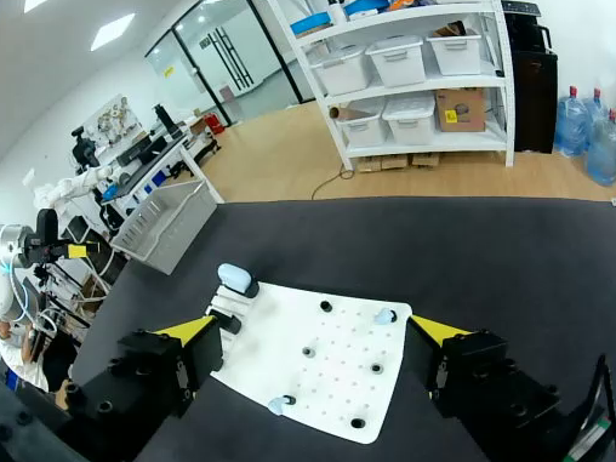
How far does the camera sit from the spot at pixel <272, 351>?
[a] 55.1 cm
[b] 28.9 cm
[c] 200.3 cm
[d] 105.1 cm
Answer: b
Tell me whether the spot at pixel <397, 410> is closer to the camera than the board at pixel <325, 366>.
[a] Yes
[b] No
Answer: a
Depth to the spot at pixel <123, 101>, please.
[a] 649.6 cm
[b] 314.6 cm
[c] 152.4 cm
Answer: b
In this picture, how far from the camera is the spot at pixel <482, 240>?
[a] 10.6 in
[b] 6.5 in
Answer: a
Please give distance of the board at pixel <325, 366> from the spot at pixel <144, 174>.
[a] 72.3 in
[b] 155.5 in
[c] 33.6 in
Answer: a
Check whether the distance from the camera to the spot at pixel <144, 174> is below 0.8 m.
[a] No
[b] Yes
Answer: a
